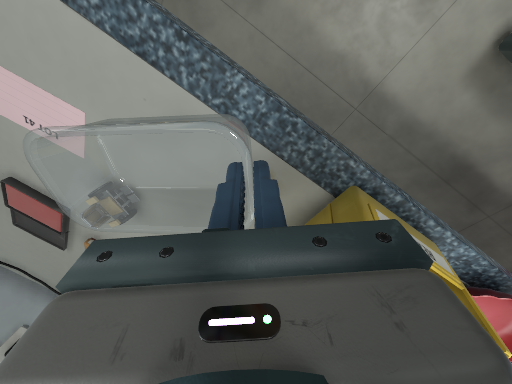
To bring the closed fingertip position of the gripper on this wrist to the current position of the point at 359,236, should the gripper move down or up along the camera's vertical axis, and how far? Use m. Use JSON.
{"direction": "down", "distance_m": 0.029}

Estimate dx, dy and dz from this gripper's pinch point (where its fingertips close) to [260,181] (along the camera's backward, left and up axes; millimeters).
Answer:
(33, -8, -8)

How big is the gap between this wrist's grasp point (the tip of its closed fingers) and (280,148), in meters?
0.104

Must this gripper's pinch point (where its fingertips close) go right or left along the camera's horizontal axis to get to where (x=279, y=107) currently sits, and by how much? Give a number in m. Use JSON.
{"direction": "right", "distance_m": 0.030}

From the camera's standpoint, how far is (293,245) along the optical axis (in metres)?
0.070

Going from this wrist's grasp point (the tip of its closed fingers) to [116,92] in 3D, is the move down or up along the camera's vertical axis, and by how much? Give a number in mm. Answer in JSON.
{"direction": "up", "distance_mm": 102}

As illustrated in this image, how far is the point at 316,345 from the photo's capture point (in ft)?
0.150

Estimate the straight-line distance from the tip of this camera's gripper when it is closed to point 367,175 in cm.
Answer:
16.0

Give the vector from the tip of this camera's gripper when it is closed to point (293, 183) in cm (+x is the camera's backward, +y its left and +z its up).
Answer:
(-11.0, -5.2, -0.3)

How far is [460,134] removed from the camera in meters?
0.822

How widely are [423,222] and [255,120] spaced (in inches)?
9.49

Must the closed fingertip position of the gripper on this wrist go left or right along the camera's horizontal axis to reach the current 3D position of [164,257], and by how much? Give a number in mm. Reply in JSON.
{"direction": "left", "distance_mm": 24}

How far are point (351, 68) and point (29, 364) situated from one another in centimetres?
95.5

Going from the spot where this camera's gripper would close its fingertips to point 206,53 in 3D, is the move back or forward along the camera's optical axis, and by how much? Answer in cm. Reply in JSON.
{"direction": "forward", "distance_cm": 5.2}

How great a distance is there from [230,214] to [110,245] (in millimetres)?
49

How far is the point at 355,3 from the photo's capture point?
0.682 m

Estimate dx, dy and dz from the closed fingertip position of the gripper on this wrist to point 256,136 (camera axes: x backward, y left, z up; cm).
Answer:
(-8.9, -0.6, 5.0)

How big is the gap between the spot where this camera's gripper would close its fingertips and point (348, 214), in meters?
0.125

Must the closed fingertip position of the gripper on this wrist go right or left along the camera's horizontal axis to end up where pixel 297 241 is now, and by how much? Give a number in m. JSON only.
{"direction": "right", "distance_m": 0.019}

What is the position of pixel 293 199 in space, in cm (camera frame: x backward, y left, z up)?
(-28.6, -4.9, -1.0)
